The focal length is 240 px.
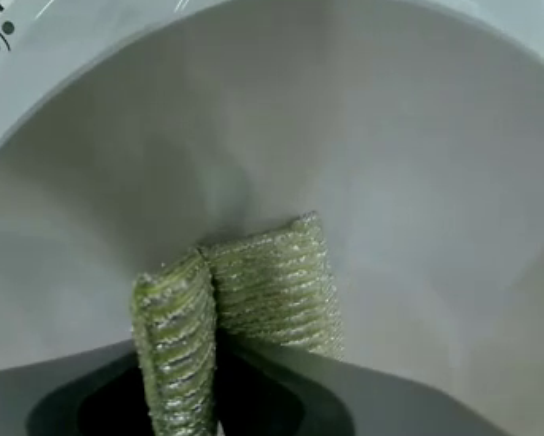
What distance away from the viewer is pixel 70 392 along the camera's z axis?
40 mm

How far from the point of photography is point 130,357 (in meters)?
0.068

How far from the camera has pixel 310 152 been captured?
12.8 cm

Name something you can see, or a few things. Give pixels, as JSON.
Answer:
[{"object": "folded gold-green mesh scrubber", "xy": [233, 303]}]

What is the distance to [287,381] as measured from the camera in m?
0.069

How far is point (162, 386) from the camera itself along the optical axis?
67 millimetres

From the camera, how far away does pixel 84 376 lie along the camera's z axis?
0.160ft

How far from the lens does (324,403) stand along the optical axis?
0.058m

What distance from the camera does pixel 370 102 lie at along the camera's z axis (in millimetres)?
132
